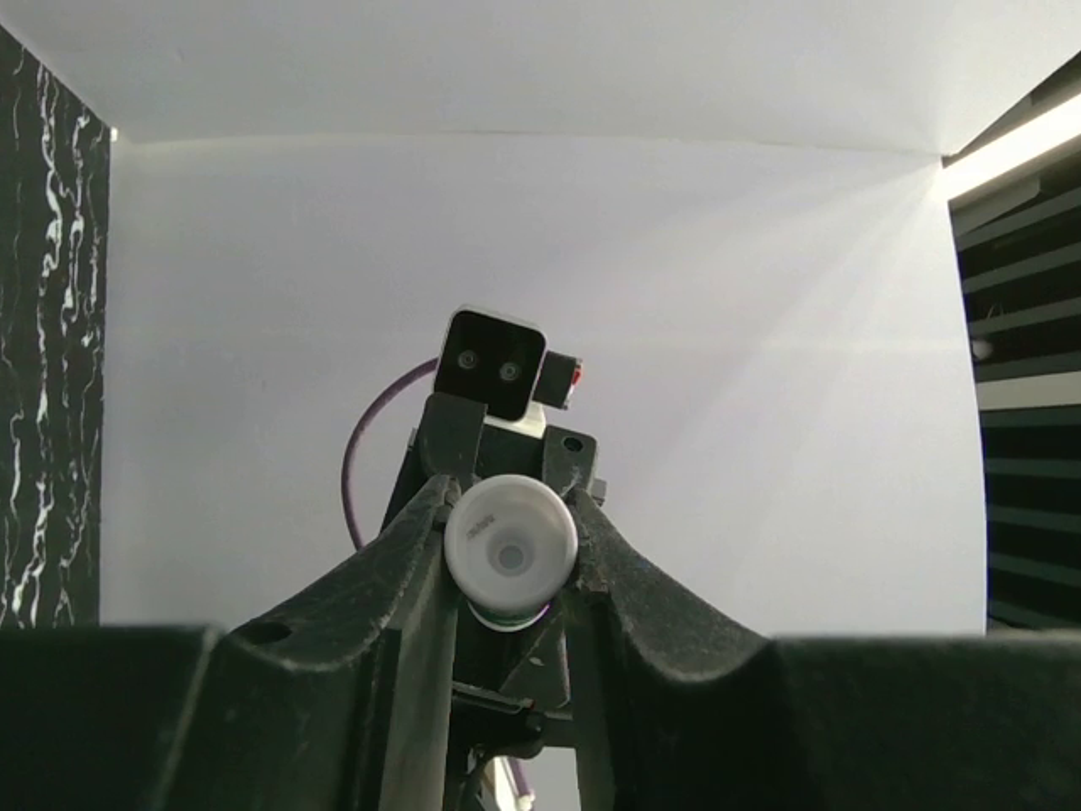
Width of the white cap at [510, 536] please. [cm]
2.1 cm
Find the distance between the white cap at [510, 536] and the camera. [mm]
120 mm
